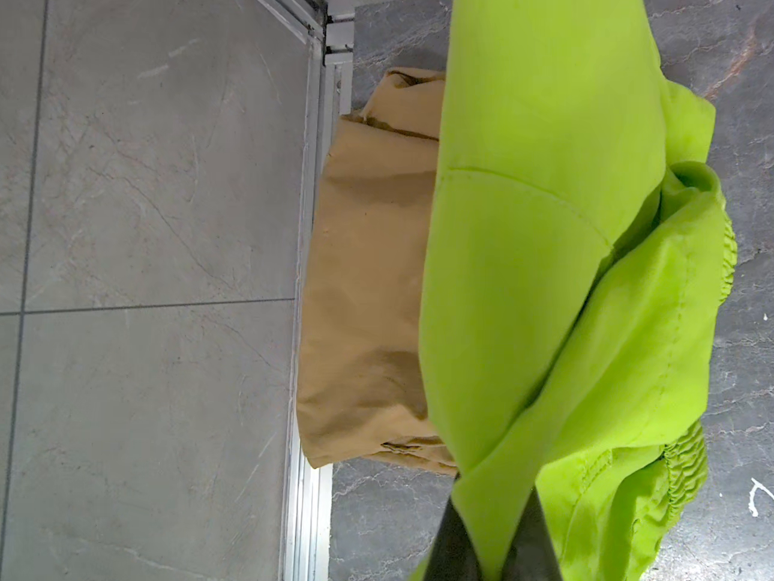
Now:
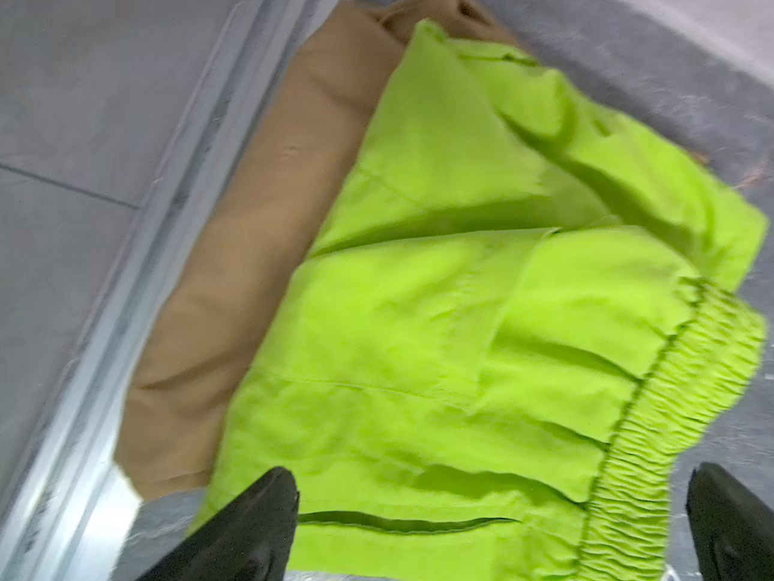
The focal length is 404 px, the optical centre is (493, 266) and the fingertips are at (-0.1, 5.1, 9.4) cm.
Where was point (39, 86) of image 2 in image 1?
[215, 255]
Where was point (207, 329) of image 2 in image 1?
[323, 359]
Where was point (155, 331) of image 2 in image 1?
[300, 368]
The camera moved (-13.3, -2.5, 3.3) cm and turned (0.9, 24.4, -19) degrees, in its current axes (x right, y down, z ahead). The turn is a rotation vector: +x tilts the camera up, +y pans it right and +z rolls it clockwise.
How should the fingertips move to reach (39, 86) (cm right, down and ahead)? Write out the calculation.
In image 1: (215, 255)
Lens distortion: small
Corrected for the turn = (215, 255) rotated by (-0.9, -24.4, 19) degrees = (-135, 76)
Disparity in x = -135 - 39 = -174 px
Pixels from centre = -135 - 493 = -628 px
Depth = (focal length × move right - pixels from centre × move ahead) / disparity = (404 × (-13.3) - (-628) × 3.3) / (-174) = (-5373.2 - (-2072.4)) / (-174) = -3300.8 / (-174) = 19.0 cm
Right of the camera ≈ -21.4 cm
Down from the camera ≈ -7.9 cm
Offset = (right, down, depth) - fingertips = (-21.4, -7.9, 19.0) - (-0.1, 5.1, 9.4) = (-21.3, -13.0, 9.6) cm
Between the fingers? no
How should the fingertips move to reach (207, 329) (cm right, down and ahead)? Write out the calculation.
In image 1: (323, 359)
Lens distortion: small
Corrected for the turn = (323, 359) rotated by (-0.9, -24.4, 19) degrees = (23, 283)
Disparity in x = 23 - 207 = -184 px
Pixels from centre = 23 - 493 = -470 px
Depth = (focal length × move right - pixels from centre × move ahead) / disparity = (404 × (-13.3) - (-470) × 3.3) / (-184) = (-5373.2 - (-1551)) / (-184) = -3822.2 / (-184) = 20.8 cm
Right of the camera ≈ -14.8 cm
Down from the camera ≈ 3.0 cm
Offset = (right, down, depth) - fingertips = (-14.8, 3.0, 20.8) - (-0.1, 5.1, 9.4) = (-14.7, -2.1, 11.4) cm
Between the fingers? no
